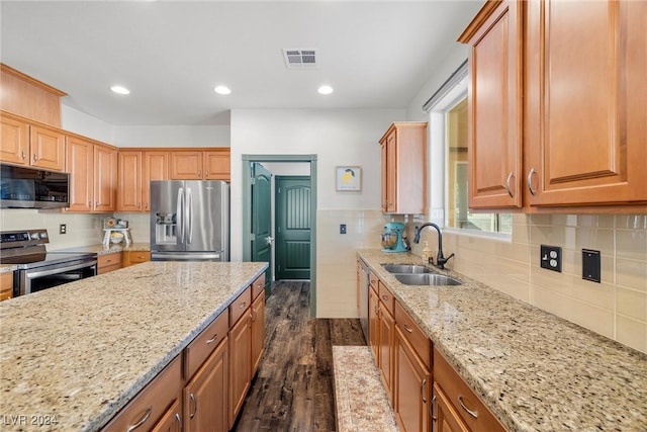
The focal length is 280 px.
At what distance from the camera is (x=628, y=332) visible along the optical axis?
0.91 metres

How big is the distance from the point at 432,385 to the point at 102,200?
430cm

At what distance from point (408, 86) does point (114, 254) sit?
3.97 metres

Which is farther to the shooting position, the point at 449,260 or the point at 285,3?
the point at 449,260

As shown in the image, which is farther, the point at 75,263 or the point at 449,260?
the point at 75,263

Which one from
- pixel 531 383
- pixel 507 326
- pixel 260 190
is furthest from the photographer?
pixel 260 190

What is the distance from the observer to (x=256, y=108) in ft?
11.5

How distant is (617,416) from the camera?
1.97ft

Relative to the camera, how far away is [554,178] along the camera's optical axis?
859mm

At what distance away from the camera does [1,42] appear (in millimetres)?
2182

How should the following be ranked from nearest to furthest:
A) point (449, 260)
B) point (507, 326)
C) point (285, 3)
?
1. point (507, 326)
2. point (285, 3)
3. point (449, 260)

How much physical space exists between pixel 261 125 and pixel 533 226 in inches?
121

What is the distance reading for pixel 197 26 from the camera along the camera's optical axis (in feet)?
6.50

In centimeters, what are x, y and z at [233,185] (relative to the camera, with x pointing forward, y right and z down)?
(354, -115, -38)

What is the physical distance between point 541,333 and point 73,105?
4.92 metres

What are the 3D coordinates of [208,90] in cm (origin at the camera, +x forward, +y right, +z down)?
(299, -123, -134)

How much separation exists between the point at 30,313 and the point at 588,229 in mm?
2266

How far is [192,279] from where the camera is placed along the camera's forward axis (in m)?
1.77

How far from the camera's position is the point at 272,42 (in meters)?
2.16

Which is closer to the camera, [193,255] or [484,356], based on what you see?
[484,356]

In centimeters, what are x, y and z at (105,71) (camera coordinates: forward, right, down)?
(259, -202, -134)

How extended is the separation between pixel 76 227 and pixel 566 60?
15.9 feet

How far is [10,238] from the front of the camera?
275 centimetres
